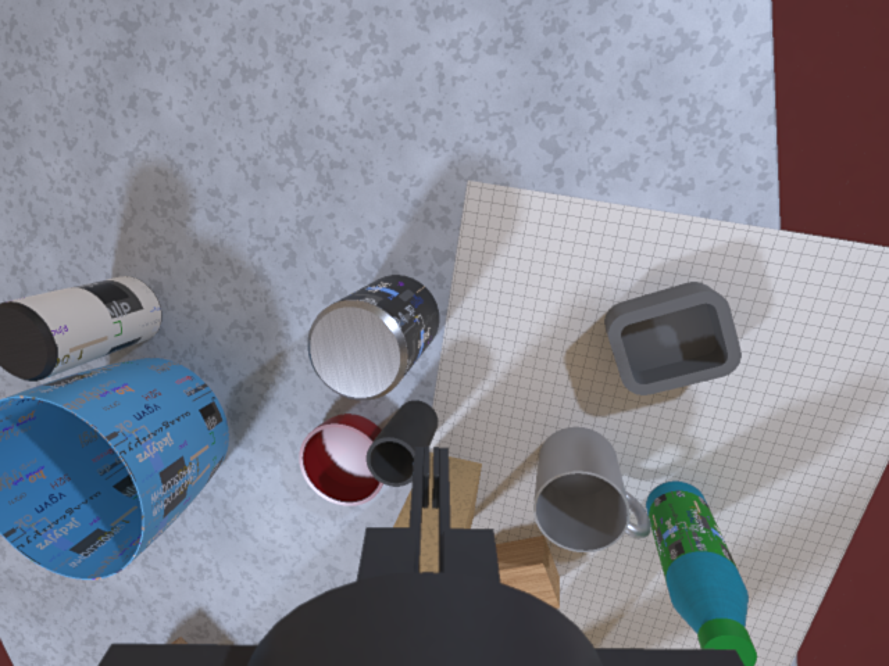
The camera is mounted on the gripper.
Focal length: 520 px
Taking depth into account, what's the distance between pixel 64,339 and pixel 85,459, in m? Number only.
0.195
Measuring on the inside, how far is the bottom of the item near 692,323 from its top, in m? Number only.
0.029
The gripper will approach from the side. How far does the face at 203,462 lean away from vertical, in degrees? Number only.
7
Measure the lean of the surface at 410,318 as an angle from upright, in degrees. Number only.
0
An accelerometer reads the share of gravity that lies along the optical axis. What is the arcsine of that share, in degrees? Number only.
70
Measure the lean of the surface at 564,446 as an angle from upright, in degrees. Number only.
1
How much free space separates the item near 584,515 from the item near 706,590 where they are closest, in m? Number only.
0.005
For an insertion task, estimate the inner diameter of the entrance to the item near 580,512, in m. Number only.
0.067
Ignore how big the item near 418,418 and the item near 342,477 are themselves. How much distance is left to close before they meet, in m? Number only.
0.013
